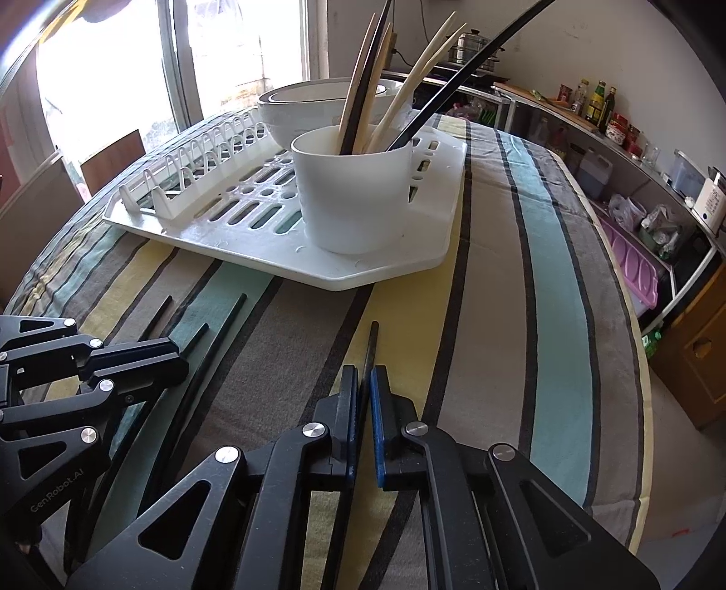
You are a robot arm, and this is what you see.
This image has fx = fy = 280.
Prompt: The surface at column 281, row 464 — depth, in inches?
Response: 2.5 in

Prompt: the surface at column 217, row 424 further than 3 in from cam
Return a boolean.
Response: true

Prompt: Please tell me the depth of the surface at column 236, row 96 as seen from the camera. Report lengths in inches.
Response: 88.2 in

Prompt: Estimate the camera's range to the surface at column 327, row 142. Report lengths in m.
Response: 0.156 m

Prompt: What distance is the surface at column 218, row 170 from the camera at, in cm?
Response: 23.1 cm

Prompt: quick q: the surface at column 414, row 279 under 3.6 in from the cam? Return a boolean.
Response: false

